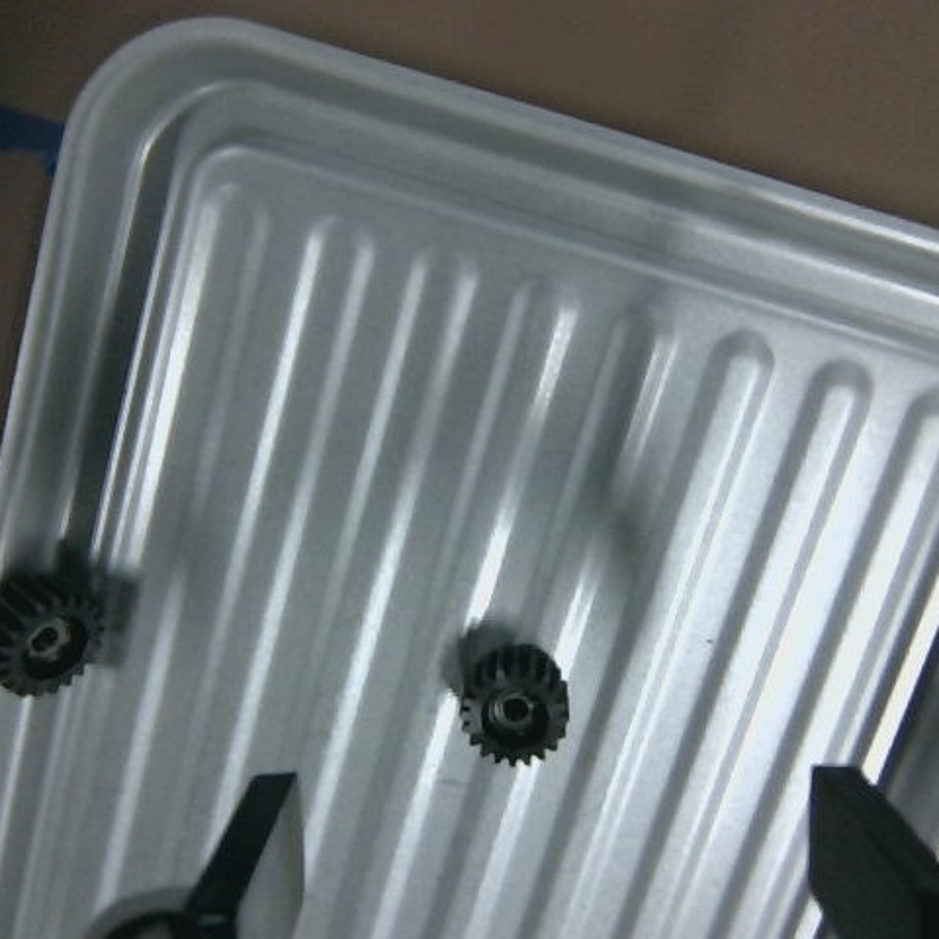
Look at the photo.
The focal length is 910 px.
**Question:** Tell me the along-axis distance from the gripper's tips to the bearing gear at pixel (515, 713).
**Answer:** 2.3 cm

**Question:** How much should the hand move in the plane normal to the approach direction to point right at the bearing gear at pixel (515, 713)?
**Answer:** 0.5 cm to the left; 0.6 cm up

